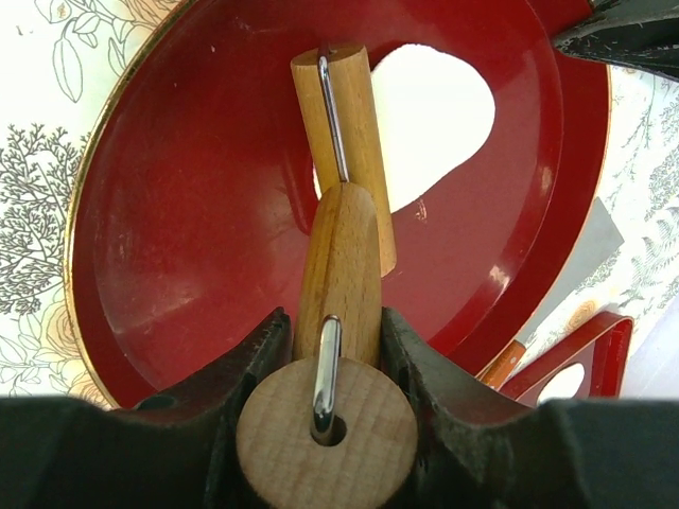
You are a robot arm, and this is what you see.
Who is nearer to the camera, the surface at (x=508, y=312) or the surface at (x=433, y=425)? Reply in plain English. Depth-wise, of the surface at (x=508, y=312) and the surface at (x=433, y=425), the nearer is the surface at (x=433, y=425).
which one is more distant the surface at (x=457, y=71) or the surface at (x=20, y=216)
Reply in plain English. Of the pair the surface at (x=457, y=71) and the surface at (x=20, y=216), the one farther out is the surface at (x=457, y=71).
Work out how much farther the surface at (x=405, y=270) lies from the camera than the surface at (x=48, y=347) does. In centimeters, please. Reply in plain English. In this image, the surface at (x=405, y=270) is behind the surface at (x=48, y=347) by roughly 8.2 cm.
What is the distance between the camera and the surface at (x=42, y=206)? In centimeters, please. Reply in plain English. The distance from the camera to the surface at (x=42, y=206) is 17.2 cm.
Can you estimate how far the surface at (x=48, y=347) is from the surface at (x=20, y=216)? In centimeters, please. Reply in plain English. A string stretched from the surface at (x=20, y=216) to the surface at (x=48, y=347) would measure 6.4 cm.
